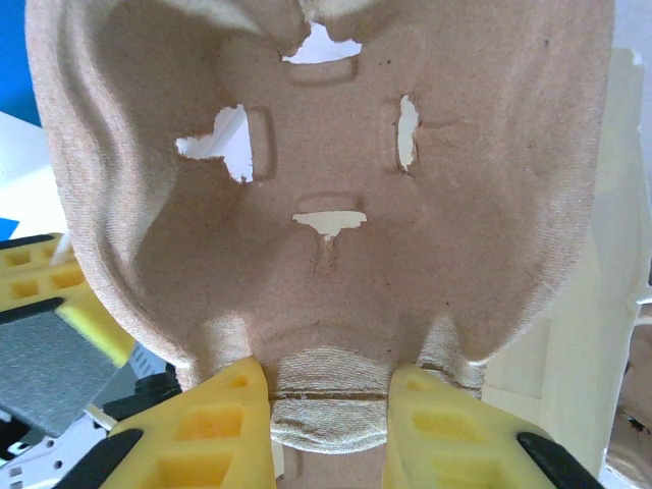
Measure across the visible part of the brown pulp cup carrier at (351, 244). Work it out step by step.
Physical size ≈ 10.2 cm
Edges: (72, 244), (580, 244)
Size in pixels = 580 - 72 = 508 px
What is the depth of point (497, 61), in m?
0.08
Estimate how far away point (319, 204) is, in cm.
10.9
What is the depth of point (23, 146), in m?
0.43
